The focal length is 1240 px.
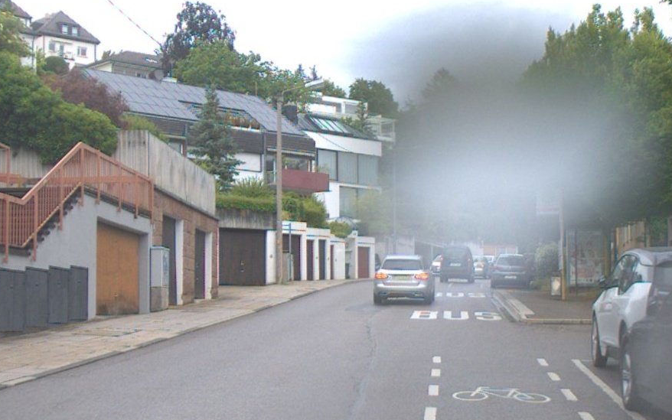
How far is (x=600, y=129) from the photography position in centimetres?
3206

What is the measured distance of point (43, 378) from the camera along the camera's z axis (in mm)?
15436

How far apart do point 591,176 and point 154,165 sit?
37.0 ft

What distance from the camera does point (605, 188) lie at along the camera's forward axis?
31.3m

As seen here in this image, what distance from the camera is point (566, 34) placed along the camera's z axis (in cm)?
4077

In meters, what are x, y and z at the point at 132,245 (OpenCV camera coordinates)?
(-4.99, 0.84, 30.52)

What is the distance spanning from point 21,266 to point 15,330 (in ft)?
3.83

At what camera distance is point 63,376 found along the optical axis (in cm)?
1596

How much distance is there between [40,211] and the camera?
22921 millimetres

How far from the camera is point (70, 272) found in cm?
2622

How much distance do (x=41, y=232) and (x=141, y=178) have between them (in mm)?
7681

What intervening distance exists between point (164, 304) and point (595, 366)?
54.2ft

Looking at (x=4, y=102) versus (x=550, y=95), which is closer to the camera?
(x=4, y=102)

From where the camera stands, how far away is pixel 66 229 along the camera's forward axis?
24289 millimetres

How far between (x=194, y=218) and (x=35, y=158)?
583 cm

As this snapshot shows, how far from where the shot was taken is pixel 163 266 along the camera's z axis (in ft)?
104

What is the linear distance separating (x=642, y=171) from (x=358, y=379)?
1795 centimetres

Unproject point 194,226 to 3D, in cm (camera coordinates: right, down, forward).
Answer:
(-417, 46, 3663)

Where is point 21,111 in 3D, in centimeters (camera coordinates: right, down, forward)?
(-800, -239, 3167)
